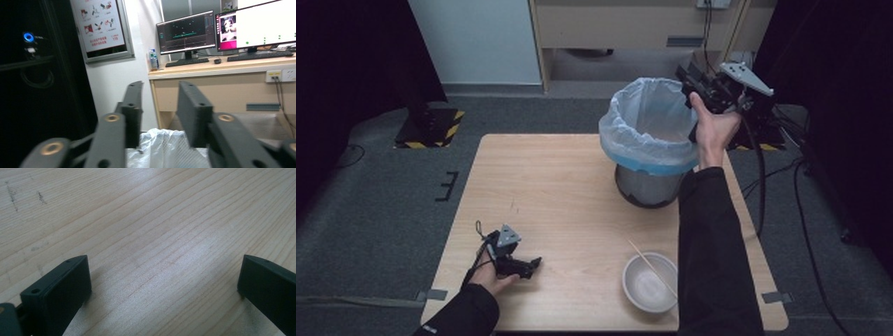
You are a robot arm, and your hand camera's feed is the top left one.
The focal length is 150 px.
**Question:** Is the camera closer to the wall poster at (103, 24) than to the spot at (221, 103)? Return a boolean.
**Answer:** False

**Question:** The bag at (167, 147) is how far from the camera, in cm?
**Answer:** The depth is 24.1 cm.

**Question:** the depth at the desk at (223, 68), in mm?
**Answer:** About 1211 mm.

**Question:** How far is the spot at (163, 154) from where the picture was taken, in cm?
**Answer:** Roughly 24.1 cm.

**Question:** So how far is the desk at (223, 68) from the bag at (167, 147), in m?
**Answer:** The distance is about 1.150 m.

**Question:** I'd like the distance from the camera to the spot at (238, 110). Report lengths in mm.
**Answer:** Approximately 1254 mm.

